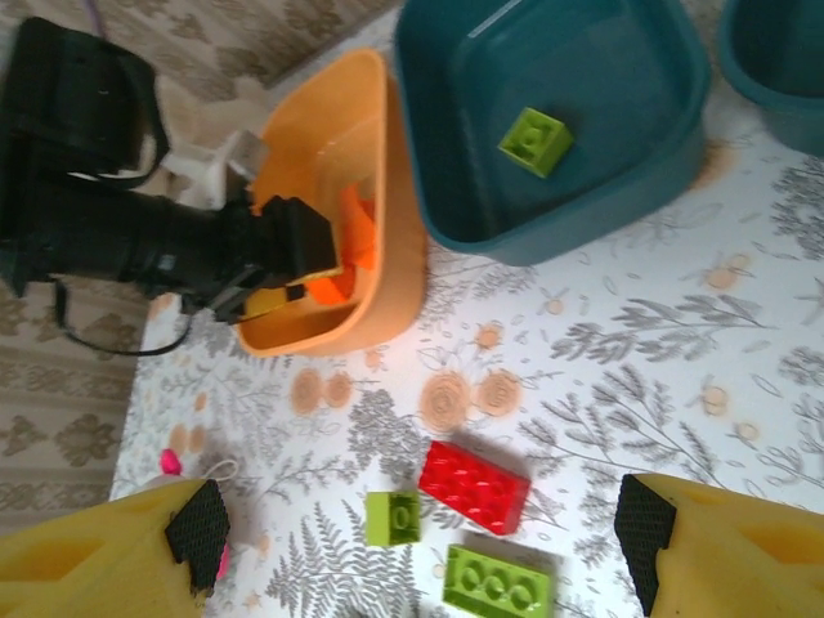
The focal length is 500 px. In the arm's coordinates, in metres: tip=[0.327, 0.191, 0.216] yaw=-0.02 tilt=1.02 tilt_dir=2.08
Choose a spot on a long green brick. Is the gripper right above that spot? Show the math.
Long green brick: at (497, 583)
Spot straight below the gripper: (687, 502)
Gap right in the picture ≈ -0.103 m
Gap up in the picture ≈ -0.040 m
Picture right, in the arm's axes = (cos(yaw), sin(yaw)) = (cos(-0.02), sin(-0.02)) = (1.000, -0.020)
Picture up, in the arm's axes = (-sin(yaw), cos(yaw)) = (0.020, 1.000)
Move = gap right × picture right + gap up × picture up = -0.103 × (1.000, -0.020) + (-0.040) × (0.020, 1.000) = (-0.104, -0.038) m
Target = tip + move = (0.327, 0.191) + (-0.104, -0.038) = (0.223, 0.153) m
Length of the move = √((-0.104)² + (-0.038)²) = 0.111 m
Lined up (within 0.02 m)? 0.111 ≥ 0.02, so no
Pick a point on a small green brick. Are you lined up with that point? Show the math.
Small green brick: at (393, 518)
Spot straight below the gripper: (687, 502)
Gap right in the picture ≈ -0.164 m
Gap up in the picture ≈ -0.005 m
Picture right, in the arm's axes = (cos(yaw), sin(yaw)) = (cos(-0.02), sin(-0.02)) = (1.000, -0.020)
Picture up, in the arm's axes = (-sin(yaw), cos(yaw)) = (0.020, 1.000)
Move = gap right × picture right + gap up × picture up = -0.164 × (1.000, -0.020) + (-0.005) × (0.020, 1.000) = (-0.164, -0.002) m
Target = tip + move = (0.327, 0.191) + (-0.164, -0.002) = (0.163, 0.189) m
Length of the move = √((-0.164)² + (-0.002)²) = 0.164 m
Lined up (within 0.02 m)? 0.164 ≥ 0.02, so no
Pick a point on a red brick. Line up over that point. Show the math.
Red brick: at (474, 487)
Spot straight below the gripper: (687, 502)
Gap right in the picture ≈ -0.106 m
Gap up in the picture ≈ 0.011 m
Picture right, in the arm's axes = (cos(yaw), sin(yaw)) = (cos(-0.02), sin(-0.02)) = (1.000, -0.020)
Picture up, in the arm's axes = (-sin(yaw), cos(yaw)) = (0.020, 1.000)
Move = gap right × picture right + gap up × picture up = -0.106 × (1.000, -0.020) + 0.011 × (0.020, 1.000) = (-0.106, 0.013) m
Target = tip + move = (0.327, 0.191) + (-0.106, 0.013) = (0.221, 0.204) m
Length of the move = √((-0.106)² + 0.013²) = 0.107 m
Lined up to begin with (within 0.02 m)? 0.107 ≥ 0.02, so no
